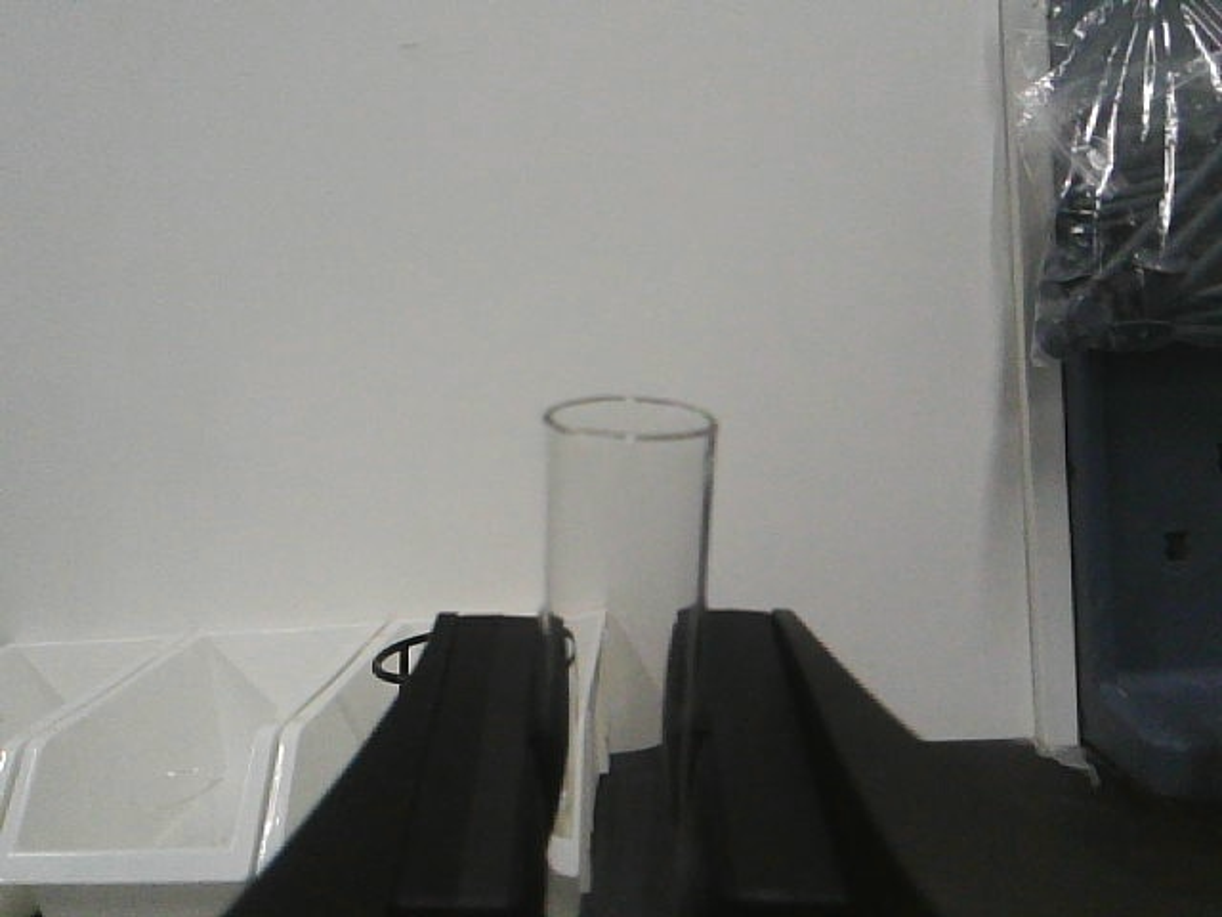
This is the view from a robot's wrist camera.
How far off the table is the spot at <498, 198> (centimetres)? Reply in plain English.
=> Measured up from the table, the spot at <498, 198> is at 8.7 cm.
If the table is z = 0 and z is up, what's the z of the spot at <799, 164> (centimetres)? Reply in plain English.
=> Relative to the table, the height of the spot at <799, 164> is 9.9 cm.
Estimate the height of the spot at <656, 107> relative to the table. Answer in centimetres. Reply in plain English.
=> Measured up from the table, the spot at <656, 107> is at 14.2 cm.
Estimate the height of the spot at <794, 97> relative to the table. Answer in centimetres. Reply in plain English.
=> Measured up from the table, the spot at <794, 97> is at 14.3 cm.
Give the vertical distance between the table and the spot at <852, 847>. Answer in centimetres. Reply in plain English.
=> The spot at <852, 847> is 0.0 cm above the table.
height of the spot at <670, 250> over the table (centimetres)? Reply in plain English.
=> The spot at <670, 250> is 4.5 cm above the table.
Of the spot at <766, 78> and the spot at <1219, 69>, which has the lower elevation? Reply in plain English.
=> Of the spot at <766, 78> and the spot at <1219, 69>, the spot at <1219, 69> is lower.
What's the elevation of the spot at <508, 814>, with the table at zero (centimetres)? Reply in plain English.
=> Relative to the table, the height of the spot at <508, 814> is 0.0 cm.
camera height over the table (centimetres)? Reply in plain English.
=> The camera is 4.4 cm above the table.
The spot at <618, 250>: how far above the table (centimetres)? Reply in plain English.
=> Relative to the table, the height of the spot at <618, 250> is 4.7 cm.
